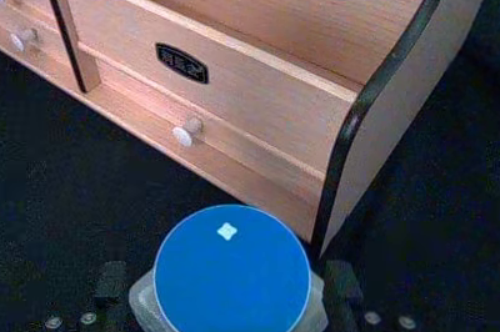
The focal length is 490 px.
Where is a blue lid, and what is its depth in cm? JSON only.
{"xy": [233, 273], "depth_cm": 16.2}
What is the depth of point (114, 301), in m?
0.142
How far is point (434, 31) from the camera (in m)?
0.199
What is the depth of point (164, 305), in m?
0.157
